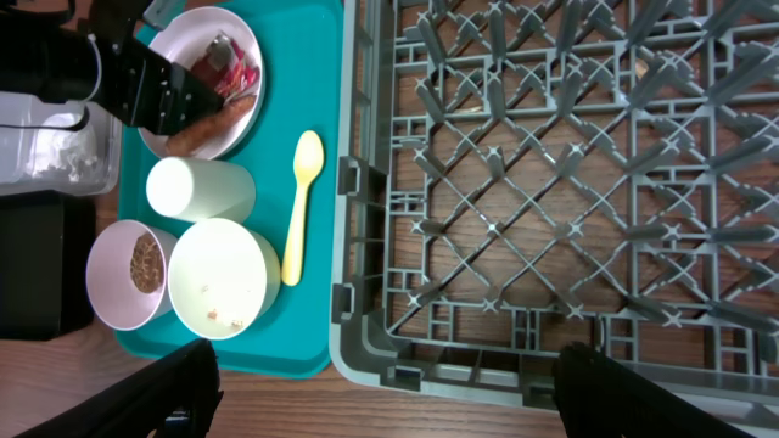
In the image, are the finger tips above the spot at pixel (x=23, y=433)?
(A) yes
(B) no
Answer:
A
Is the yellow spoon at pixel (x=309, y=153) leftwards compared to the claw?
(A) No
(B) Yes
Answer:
B
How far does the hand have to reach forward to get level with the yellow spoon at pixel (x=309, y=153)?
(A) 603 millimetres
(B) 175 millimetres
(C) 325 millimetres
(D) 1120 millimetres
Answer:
C
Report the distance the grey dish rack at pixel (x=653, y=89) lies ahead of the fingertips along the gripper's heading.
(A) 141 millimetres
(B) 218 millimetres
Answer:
B
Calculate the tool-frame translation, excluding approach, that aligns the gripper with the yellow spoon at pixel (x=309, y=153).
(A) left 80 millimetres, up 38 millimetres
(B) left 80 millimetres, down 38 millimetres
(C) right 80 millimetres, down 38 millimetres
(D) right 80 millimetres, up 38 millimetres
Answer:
B
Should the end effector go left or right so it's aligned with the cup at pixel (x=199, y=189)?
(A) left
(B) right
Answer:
A
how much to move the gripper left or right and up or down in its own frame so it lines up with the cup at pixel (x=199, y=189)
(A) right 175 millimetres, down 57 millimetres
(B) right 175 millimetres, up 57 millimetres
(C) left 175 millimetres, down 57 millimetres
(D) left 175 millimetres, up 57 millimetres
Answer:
C
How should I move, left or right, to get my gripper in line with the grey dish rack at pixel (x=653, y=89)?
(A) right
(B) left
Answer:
A
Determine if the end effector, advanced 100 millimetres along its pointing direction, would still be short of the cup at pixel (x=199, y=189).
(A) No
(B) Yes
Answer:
B
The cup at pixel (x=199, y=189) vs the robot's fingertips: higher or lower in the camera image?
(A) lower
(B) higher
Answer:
B
